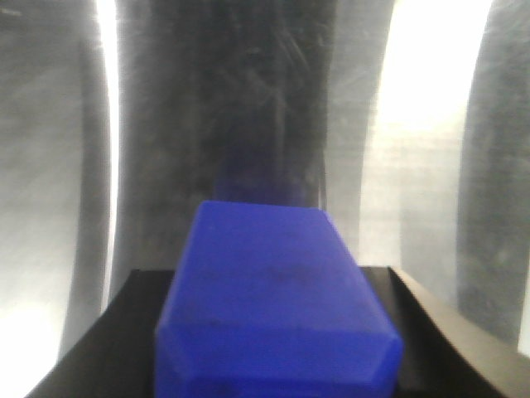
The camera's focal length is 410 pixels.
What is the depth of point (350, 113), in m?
0.16
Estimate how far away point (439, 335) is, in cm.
7.7
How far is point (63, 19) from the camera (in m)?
0.16
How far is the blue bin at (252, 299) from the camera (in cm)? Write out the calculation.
Real size ≈ 3.5 cm
Edge pixels: (166, 299), (377, 299)
Size in pixels = 377 - 166 = 211 px
Depth = focal length · real size / size in pixels = 410 · 3.5 / 211 = 6.8 cm
